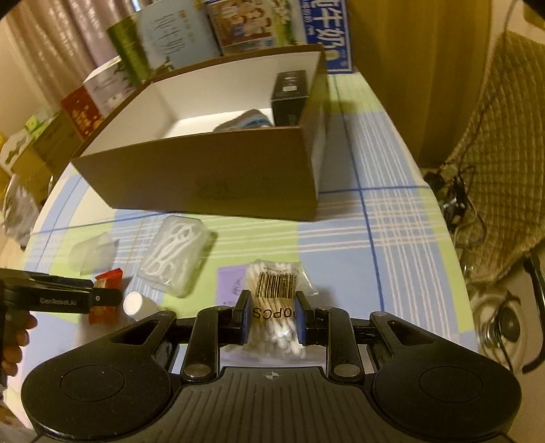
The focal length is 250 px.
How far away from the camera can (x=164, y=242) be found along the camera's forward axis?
0.27 metres

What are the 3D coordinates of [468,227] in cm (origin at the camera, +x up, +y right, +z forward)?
(2.5, 53.6, 54.6)

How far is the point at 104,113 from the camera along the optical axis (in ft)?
1.62

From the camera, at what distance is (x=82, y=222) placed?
371mm

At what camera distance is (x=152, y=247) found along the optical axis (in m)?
0.27

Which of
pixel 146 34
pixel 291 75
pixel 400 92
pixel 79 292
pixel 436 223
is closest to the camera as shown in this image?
pixel 79 292

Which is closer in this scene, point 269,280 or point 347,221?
point 269,280

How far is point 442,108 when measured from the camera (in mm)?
594

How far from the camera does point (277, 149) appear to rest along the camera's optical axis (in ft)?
0.64

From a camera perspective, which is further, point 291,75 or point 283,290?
point 291,75

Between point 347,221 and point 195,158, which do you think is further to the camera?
point 347,221

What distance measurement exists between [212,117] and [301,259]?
1.157 ft

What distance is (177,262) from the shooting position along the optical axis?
0.24m

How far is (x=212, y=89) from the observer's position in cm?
39.7

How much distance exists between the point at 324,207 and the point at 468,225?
0.55 m

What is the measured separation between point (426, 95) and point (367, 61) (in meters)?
0.22

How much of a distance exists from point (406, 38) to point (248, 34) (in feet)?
1.32

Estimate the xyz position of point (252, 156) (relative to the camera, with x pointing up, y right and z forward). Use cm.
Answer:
(6.7, -1.7, 20.8)

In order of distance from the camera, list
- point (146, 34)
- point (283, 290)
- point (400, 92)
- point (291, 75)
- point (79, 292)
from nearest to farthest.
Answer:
point (283, 290)
point (79, 292)
point (291, 75)
point (146, 34)
point (400, 92)

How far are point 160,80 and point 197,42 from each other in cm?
11.0

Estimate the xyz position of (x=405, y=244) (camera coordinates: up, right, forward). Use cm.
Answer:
(-0.9, 13.4, 23.2)

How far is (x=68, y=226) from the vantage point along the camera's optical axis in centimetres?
38.0

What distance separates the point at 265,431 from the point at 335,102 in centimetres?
46.5
